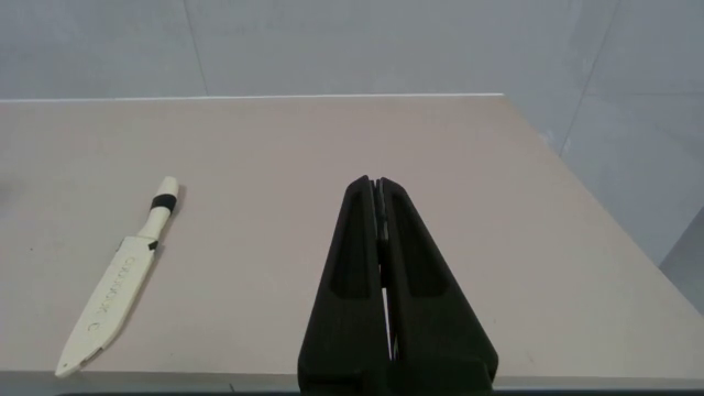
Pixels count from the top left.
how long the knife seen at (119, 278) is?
The physical length of the knife seen at (119, 278) comes to roughly 21.4 centimeters.
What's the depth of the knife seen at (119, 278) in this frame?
The distance between the camera and the knife seen at (119, 278) comes out to 32.8 centimeters.
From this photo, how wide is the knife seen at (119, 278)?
From the image, the width of the knife seen at (119, 278) is estimated at 3.7 centimeters.
